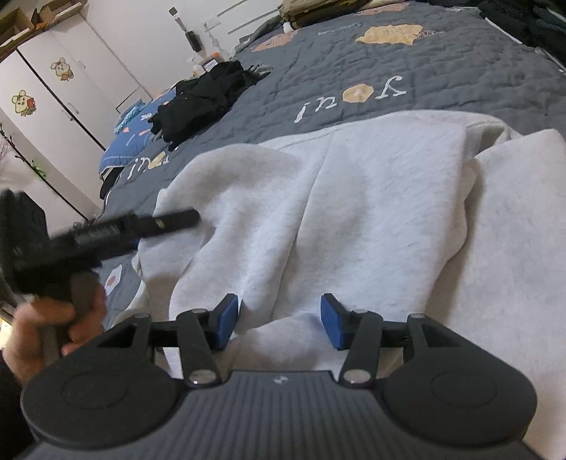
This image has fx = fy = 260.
The photo places pixel x=88, y=133 at a depth of one hundred fifty-three centimetres.
Of pixel x=316, y=99 and pixel x=471, y=256, the lower depth value goes to pixel x=471, y=256.
From the lens, pixel x=214, y=280 is about sixteen centimetres away.
Pixel x=58, y=249 is at a depth of thirteen centimetres.
Taking depth into account, pixel x=471, y=256 and pixel x=316, y=99 are forty centimetres apart.
The distance separating pixel x=254, y=75 and pixel x=88, y=133 is roughly one hundred seventy centimetres.
The photo places pixel x=490, y=195 at a depth of fourteen centimetres.
Measured point to point, pixel x=490, y=195 and pixel x=58, y=249 are thirty centimetres apart.
